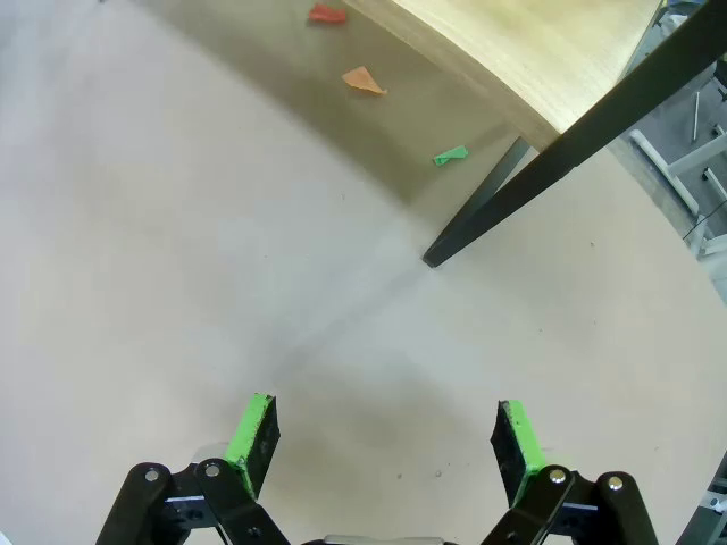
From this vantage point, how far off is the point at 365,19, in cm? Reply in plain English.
In camera coordinates, the point at 365,19 has a depth of 29.1 cm.

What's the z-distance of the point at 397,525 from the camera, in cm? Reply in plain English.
From where the picture was taken, the point at 397,525 is about 22.8 cm away.

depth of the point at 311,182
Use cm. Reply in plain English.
From where the picture was taken, the point at 311,182 is about 26.5 cm away.

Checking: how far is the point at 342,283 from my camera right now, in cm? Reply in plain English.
The point at 342,283 appears at a camera distance of 25.3 cm.

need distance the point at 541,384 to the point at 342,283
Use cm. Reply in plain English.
Between the point at 541,384 and the point at 342,283, the distance is 14.1 cm.

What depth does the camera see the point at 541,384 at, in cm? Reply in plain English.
From the lens, the point at 541,384 is about 23.9 cm away.

